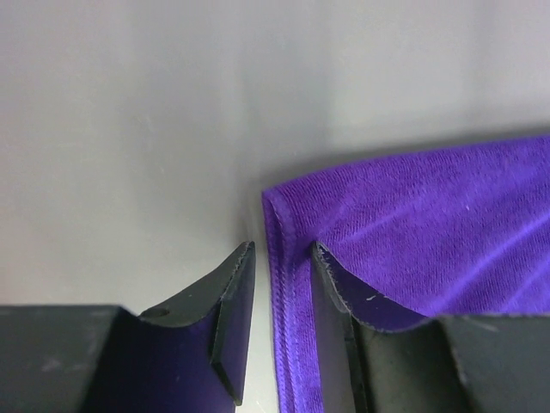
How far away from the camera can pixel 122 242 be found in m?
0.14

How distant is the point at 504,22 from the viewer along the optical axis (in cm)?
13.7

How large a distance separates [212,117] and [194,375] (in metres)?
0.10

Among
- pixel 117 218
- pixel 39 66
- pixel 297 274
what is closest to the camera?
pixel 39 66

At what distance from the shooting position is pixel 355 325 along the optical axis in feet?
0.22

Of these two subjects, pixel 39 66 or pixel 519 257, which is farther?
pixel 519 257

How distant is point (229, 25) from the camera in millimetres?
120

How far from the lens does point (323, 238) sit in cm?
15.6

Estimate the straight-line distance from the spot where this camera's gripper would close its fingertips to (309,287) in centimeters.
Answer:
2.9

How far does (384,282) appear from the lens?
6.73 inches

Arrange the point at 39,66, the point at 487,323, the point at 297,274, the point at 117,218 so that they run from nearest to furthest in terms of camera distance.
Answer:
the point at 487,323, the point at 39,66, the point at 117,218, the point at 297,274

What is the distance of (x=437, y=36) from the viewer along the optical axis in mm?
134

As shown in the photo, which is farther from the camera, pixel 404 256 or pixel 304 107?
pixel 404 256

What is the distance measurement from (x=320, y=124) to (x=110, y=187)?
0.09m

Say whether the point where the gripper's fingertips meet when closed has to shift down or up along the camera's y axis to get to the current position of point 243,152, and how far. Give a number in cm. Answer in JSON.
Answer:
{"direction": "up", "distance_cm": 4.1}

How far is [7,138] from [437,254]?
0.636 feet

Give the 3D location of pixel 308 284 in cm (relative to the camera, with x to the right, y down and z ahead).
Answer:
(1.4, 3.8, 16.3)

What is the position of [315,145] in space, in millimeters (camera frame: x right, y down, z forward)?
(15, -26, 141)

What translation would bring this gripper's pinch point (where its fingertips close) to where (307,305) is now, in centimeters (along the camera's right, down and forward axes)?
(1.3, 3.0, 1.8)

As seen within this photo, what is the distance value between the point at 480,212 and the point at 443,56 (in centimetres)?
7.8

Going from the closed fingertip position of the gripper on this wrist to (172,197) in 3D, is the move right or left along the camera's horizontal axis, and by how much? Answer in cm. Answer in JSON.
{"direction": "left", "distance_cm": 4.5}

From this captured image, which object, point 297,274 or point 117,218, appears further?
point 297,274

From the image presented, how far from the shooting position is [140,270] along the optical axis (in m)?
0.15

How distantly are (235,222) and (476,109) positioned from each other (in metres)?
0.12

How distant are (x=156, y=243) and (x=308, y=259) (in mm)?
69

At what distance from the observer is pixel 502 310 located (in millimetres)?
188

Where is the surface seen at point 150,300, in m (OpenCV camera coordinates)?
(-0.059, 0.043, 0.154)
